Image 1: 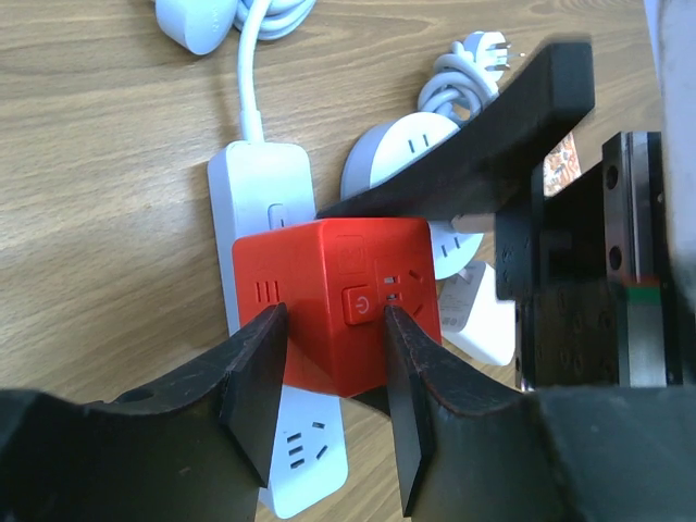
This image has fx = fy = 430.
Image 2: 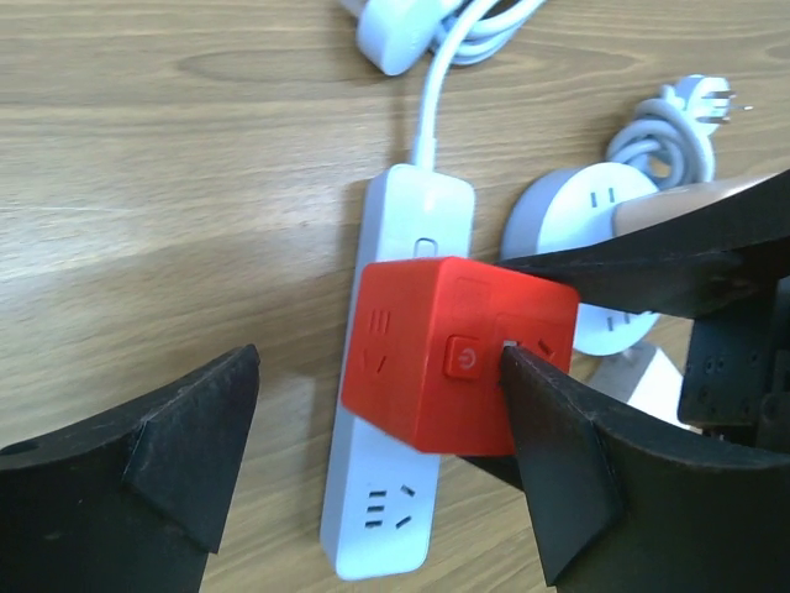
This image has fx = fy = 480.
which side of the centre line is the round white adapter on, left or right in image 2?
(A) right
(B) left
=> A
